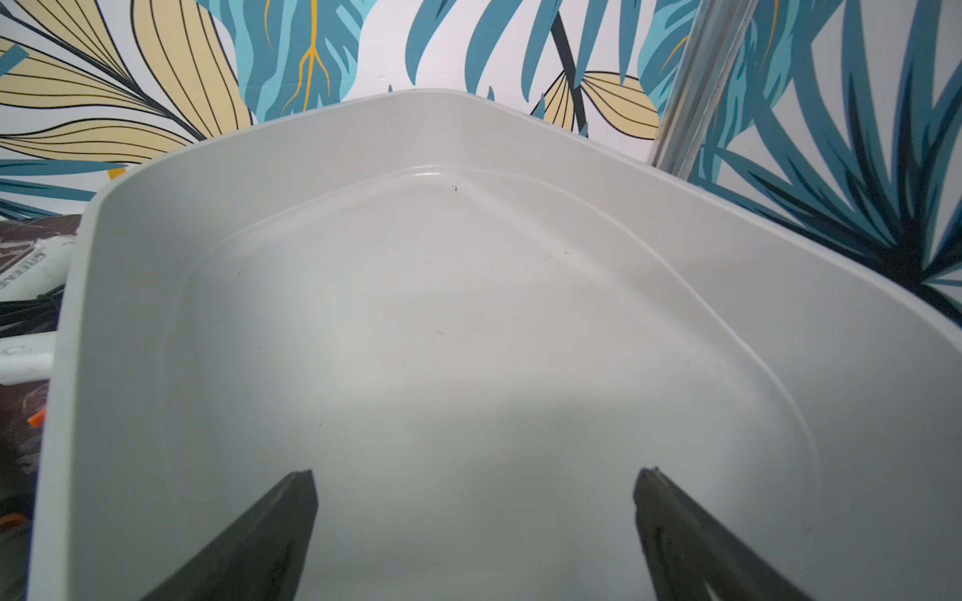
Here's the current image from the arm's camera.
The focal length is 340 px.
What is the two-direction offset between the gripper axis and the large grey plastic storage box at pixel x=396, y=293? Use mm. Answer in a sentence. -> To line the gripper up with the large grey plastic storage box at pixel x=396, y=293 in its own frame, it should move 67 millimeters left and 38 millimeters down.
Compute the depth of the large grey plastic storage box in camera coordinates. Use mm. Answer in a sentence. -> Its depth is about 287 millimeters.
